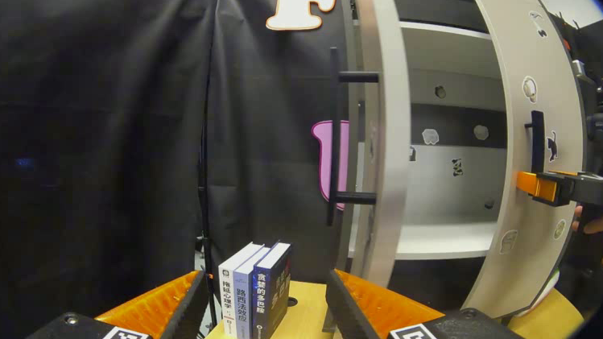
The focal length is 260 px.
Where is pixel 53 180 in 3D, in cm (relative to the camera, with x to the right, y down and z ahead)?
(-46.1, 2.9, 31.5)

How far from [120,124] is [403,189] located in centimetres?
56.9

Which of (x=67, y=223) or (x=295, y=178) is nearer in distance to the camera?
(x=67, y=223)

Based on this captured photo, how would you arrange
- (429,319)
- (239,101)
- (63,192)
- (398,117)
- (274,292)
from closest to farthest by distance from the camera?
(429,319), (398,117), (63,192), (274,292), (239,101)

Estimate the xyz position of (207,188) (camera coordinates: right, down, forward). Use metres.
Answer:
(-0.281, 0.068, 0.733)

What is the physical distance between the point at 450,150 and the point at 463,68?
25.8 cm

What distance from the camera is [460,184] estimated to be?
61.2 centimetres

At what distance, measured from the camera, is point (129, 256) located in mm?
510

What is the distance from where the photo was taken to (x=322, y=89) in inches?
28.01

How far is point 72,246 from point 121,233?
143mm

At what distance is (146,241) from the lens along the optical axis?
565mm

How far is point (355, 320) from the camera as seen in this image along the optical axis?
93mm

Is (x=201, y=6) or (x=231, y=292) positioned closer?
(x=231, y=292)

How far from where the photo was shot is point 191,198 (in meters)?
0.675

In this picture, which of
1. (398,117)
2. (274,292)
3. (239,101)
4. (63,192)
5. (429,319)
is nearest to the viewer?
(429,319)

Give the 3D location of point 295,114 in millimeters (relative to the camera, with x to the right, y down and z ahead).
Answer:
(-14, -179, 729)

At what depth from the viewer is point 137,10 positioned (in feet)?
1.349

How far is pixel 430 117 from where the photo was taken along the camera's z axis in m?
0.616

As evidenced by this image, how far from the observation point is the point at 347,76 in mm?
170

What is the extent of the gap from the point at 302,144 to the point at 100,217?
573mm

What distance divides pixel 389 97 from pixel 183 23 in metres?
0.720

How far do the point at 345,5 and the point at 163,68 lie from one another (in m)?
0.477

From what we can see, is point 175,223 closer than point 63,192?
No
